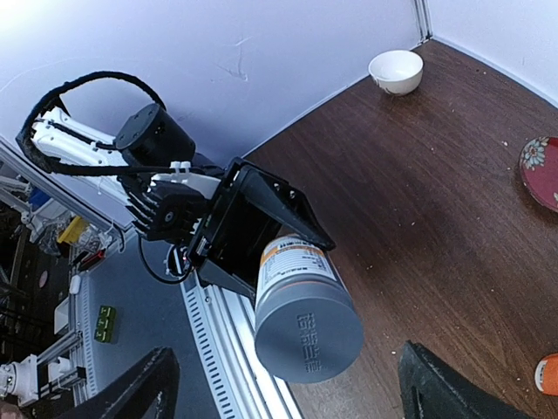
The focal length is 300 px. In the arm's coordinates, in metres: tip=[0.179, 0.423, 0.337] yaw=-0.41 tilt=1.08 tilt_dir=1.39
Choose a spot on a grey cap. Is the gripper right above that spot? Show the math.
Grey cap: pixel (309, 327)
Where the gripper would land: (323, 371)
Error right in the picture ≈ -0.001 m
Error up in the picture ≈ 0.019 m
Picture right, in the arm's axes = (cos(yaw), sin(yaw)) = (cos(-0.41), sin(-0.41)) = (0.917, -0.399)
Picture up, in the arm's axes = (-sin(yaw), cos(yaw)) = (0.399, 0.917)
Move = error right · picture right + error up · picture up = -0.001 · (0.917, -0.399) + 0.019 · (0.399, 0.917) = (0.007, 0.018) m
New position = tip + move = (0.179, 0.423) + (0.007, 0.018) = (0.186, 0.441) m
Length of the move = √(0.007² + 0.018²) = 0.019 m
Lined up (within 0.02 m)? 0.019 < 0.02, so yes
